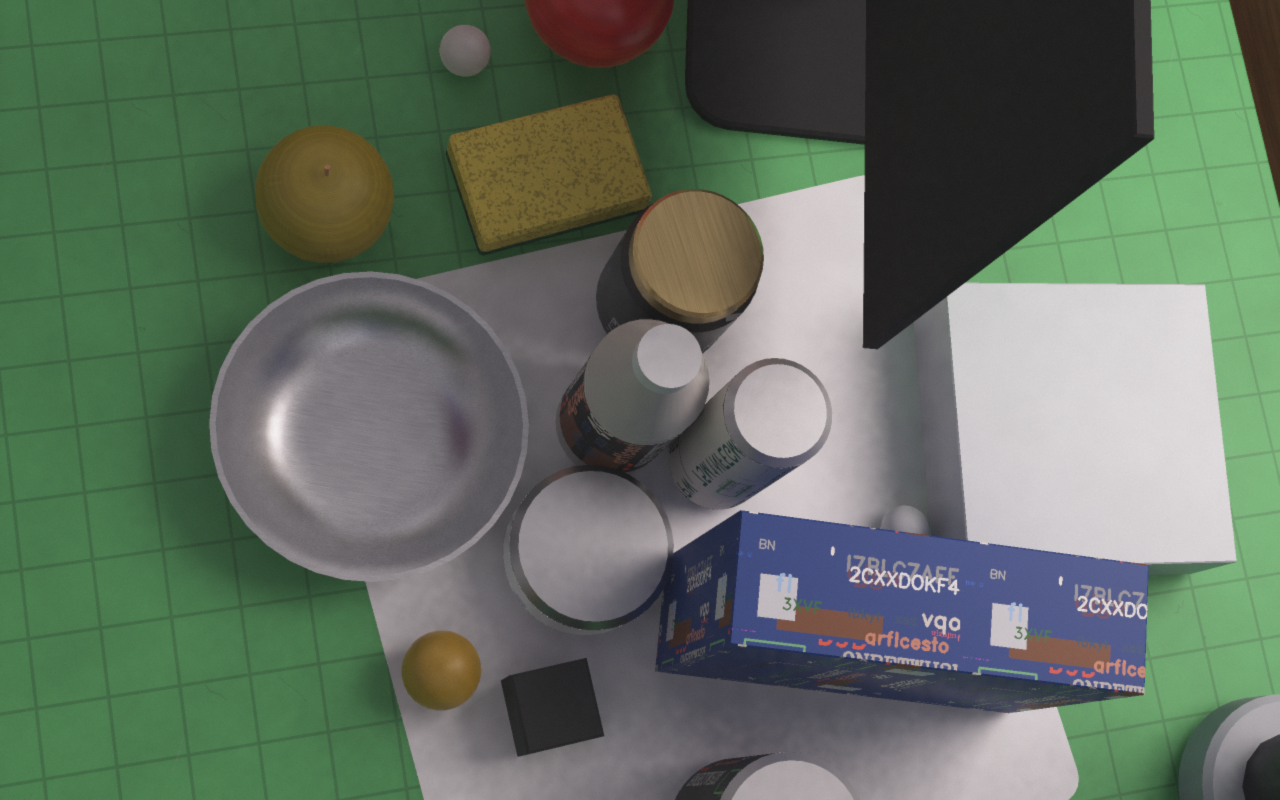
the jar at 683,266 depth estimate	91.8 centimetres
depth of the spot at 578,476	95.0 centimetres
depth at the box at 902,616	83.3 centimetres
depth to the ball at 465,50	99.8 centimetres
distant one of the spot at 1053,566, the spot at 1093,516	the spot at 1093,516
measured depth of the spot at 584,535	94.4 centimetres
